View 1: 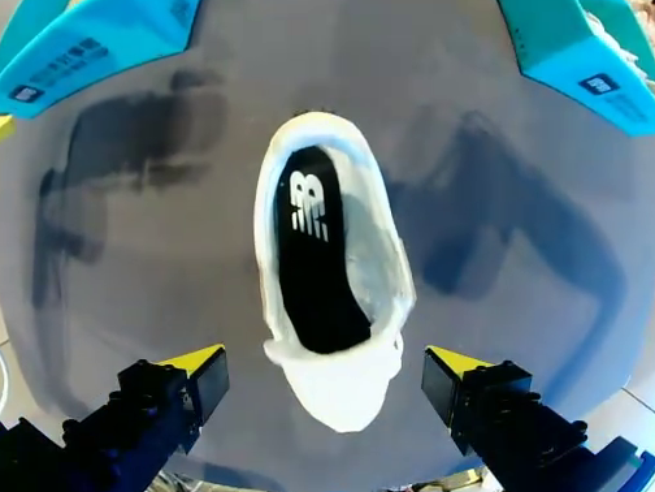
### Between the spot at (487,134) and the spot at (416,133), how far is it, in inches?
3.5 in.

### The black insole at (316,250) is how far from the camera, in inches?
8.7 in.

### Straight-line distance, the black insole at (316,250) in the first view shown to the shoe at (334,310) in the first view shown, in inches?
2.2 in.

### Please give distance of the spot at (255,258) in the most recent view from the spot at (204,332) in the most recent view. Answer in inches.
4.1 in.

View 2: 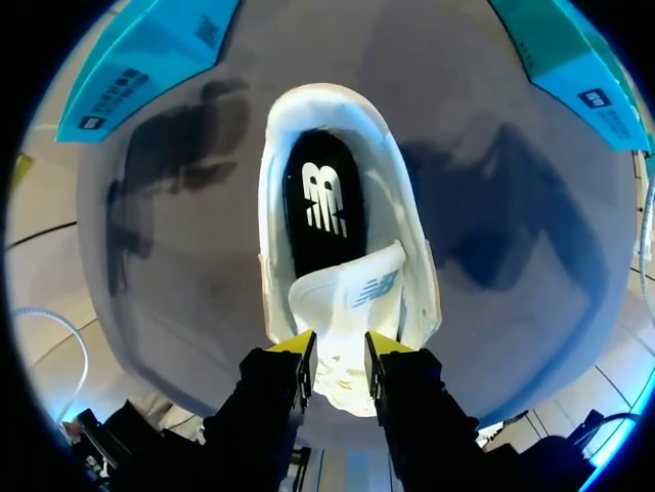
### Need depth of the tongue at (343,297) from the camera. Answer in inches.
4.2 in.

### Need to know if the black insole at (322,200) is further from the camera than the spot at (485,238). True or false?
False.

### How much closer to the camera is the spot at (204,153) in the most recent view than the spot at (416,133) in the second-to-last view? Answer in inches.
2.4 in.

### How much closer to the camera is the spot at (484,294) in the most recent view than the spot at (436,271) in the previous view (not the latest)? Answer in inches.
2.5 in.

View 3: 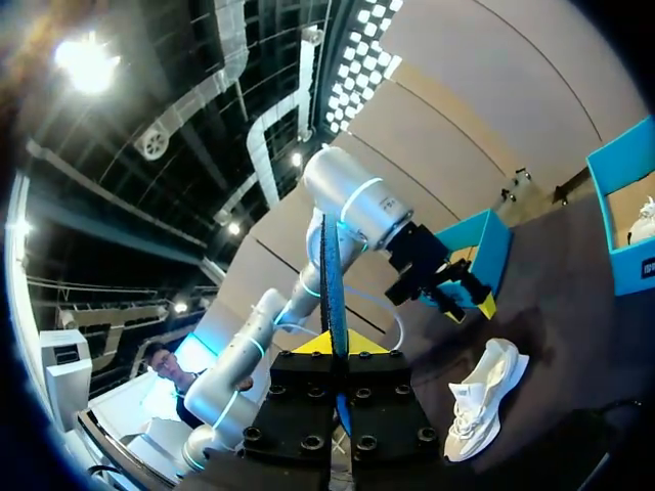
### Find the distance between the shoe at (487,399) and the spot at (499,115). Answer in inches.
97.2 in.

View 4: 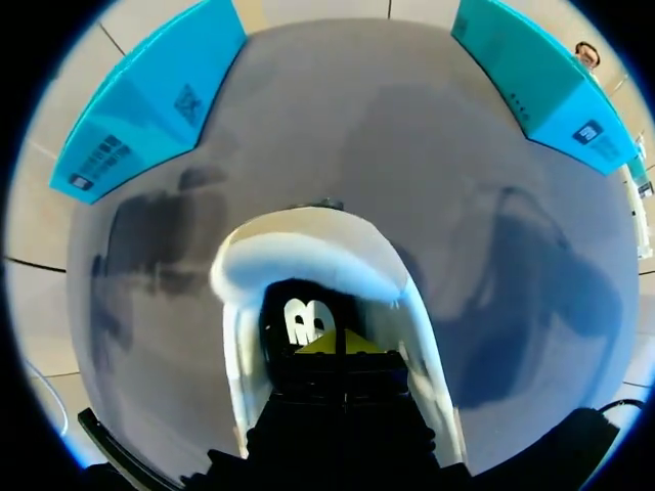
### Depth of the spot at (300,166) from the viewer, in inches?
6.8 in.

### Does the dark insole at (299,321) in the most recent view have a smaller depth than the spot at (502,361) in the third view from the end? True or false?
True.

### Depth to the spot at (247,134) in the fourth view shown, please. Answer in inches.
7.2 in.

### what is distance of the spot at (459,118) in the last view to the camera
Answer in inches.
7.0 in.

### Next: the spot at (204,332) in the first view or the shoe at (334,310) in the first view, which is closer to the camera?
The shoe at (334,310) in the first view.

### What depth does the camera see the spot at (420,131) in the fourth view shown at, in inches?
6.9 in.

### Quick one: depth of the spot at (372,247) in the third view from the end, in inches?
6.2 in.

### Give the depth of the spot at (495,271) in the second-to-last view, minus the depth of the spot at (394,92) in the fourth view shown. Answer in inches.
14.2 in.

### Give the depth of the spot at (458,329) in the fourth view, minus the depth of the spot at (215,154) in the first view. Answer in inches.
-3.7 in.

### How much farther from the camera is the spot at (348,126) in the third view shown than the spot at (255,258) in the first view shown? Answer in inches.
66.5 in.

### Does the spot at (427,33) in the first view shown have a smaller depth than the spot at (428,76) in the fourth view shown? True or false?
False.

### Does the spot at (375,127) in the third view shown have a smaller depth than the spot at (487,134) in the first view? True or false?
False.

